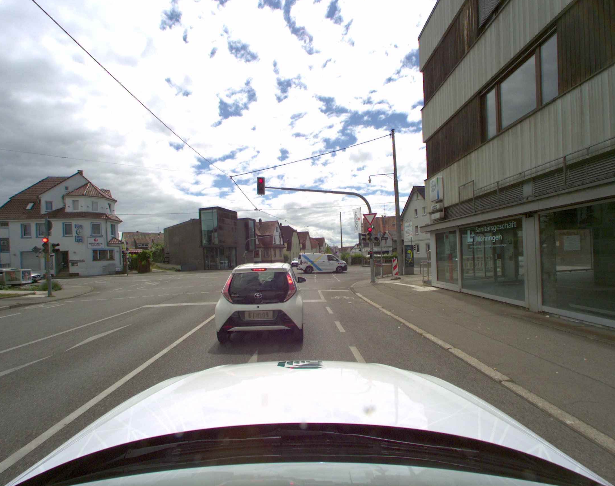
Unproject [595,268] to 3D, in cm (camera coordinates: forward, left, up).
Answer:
(961, -965, -86)

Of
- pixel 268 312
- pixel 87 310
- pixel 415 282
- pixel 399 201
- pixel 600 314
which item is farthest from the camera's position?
pixel 399 201

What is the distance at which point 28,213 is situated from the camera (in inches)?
1295

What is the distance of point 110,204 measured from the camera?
122 ft

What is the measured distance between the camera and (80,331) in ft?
20.3

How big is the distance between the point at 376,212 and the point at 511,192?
906cm

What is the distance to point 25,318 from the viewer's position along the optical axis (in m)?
8.32

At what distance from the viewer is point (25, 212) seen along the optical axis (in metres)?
33.1

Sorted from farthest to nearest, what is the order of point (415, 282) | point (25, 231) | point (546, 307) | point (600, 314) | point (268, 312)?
point (25, 231)
point (415, 282)
point (546, 307)
point (600, 314)
point (268, 312)

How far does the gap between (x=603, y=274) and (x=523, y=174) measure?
593cm

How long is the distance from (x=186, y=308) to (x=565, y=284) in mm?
12687

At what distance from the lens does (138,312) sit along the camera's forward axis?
8438mm

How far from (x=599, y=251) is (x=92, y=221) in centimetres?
4492

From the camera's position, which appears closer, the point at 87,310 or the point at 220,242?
the point at 87,310

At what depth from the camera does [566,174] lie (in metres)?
5.84

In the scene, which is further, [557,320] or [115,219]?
[115,219]

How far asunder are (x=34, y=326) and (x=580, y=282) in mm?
17349

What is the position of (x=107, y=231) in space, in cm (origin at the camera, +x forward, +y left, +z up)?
(3549, 2667, 140)

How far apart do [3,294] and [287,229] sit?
66.4 meters

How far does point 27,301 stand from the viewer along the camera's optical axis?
12.1 metres

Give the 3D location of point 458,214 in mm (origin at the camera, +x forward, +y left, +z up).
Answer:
(9578, -5091, 928)

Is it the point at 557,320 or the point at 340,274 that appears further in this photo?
the point at 340,274

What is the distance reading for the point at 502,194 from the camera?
24.9 feet
